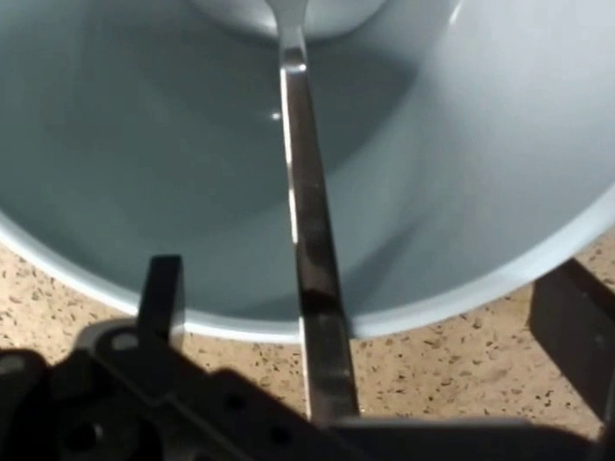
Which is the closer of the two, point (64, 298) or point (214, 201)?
point (214, 201)

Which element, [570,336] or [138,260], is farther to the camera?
[138,260]

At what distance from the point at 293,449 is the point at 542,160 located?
4.04 inches

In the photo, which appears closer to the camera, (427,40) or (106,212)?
(106,212)

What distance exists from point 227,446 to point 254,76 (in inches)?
5.77

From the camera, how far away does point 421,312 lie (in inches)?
6.26

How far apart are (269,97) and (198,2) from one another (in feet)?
0.121

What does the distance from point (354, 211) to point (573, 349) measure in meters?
0.066

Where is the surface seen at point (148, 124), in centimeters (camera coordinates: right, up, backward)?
(-4.9, 3.2, -19.2)

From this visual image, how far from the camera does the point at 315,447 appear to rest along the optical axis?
0.084 m

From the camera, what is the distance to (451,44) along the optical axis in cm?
19.0

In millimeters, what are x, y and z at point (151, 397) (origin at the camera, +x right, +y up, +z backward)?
(-24, -25, -96)

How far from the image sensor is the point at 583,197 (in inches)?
5.73

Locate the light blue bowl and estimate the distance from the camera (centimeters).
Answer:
(50, 129), 16.8 centimeters

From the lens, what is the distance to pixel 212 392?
9.4cm

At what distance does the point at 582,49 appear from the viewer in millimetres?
155

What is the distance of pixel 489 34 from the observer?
7.07 inches

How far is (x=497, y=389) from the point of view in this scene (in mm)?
286
